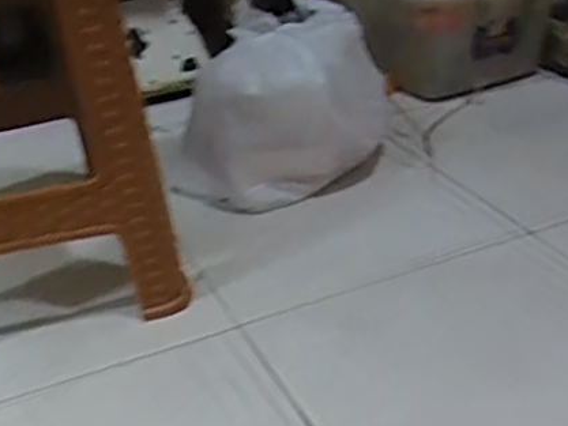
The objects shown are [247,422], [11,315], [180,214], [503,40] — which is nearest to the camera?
[247,422]

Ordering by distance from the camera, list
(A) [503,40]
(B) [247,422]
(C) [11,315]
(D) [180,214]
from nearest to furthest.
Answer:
(B) [247,422]
(C) [11,315]
(D) [180,214]
(A) [503,40]

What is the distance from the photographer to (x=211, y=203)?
104.0cm

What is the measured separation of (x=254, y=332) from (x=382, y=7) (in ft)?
2.29

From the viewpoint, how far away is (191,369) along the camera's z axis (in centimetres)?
78.2

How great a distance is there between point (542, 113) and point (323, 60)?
48.1 centimetres

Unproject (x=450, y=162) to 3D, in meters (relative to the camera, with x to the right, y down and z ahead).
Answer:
(0.273, -0.083, 1.313)

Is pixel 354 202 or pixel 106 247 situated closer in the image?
pixel 106 247

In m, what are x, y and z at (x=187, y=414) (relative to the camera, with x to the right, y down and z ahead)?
(-0.091, 0.189, 0.743)

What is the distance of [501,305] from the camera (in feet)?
2.77

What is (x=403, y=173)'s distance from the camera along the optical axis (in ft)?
3.52

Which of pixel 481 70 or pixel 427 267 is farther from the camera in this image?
pixel 481 70

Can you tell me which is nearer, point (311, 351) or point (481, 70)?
point (311, 351)

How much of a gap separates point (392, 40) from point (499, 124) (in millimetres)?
229

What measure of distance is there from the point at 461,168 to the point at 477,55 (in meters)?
0.18

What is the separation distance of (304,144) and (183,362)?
1.101 ft

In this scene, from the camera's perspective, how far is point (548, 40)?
128.1cm

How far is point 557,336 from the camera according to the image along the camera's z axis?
0.80m

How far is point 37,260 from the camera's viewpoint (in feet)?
3.03

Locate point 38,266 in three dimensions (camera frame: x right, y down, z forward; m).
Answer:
(-0.290, 0.063, 0.926)

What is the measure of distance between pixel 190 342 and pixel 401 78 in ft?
2.53

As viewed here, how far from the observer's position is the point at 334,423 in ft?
2.35

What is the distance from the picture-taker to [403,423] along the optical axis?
72.5 cm
